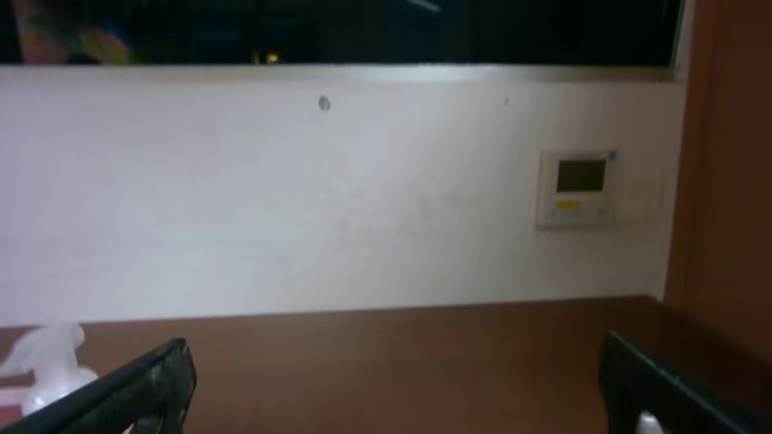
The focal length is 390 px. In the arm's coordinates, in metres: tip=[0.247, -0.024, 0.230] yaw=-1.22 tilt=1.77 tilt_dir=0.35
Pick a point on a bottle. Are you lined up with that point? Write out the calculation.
Bottle: pixel (44, 349)
Spot straight below the gripper: below the picture
Offset right in the picture ≈ -0.229 m
Offset up in the picture ≈ 0.146 m
Picture right, in the arm's axes = (cos(yaw), sin(yaw)) = (cos(-1.22), sin(-1.22)) = (0.344, -0.939)
Picture up, in the arm's axes = (-sin(yaw), cos(yaw)) = (0.939, 0.344)
Move = offset right · picture right + offset up · picture up = -0.229 · (0.344, -0.939) + 0.146 · (0.939, 0.344) = (0.058, 0.265) m
Target = tip + move = (0.247, -0.024) + (0.058, 0.265) = (0.305, 0.241) m
Distance to move = √(0.058² + 0.265²) = 0.271 m
Lined up (within 0.02 m)? 0.271 ≥ 0.02, so no
